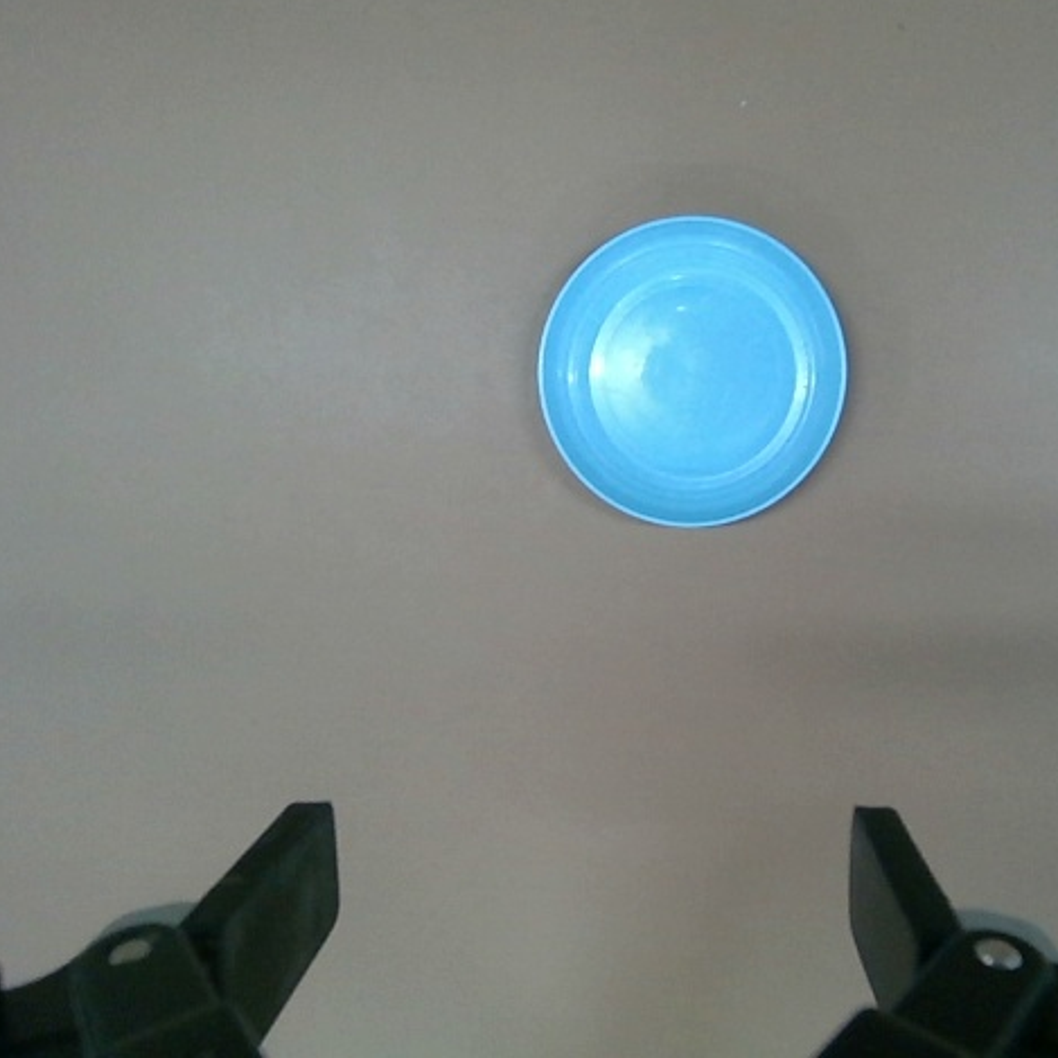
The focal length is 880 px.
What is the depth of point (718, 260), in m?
0.572
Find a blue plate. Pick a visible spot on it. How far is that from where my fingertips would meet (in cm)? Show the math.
Where the fingertips would meet: at (592, 856), depth ≈ 16.4 cm
Blue plate: at (693, 353), depth ≈ 58.4 cm
Forward = object depth - fingertip depth = 58.4 - 16.4 = 42.0 cm
Right of the fingertips ≈ 4.1 cm
Down from the fingertips ≈ -17.8 cm
Total distance = sqrt(forward^2 + right^2 + down^2) = sqrt(42.0^2 + 4.1^2 + (-17.8)^2) = 45.8 cm
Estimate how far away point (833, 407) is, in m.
0.567
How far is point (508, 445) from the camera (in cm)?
60.4
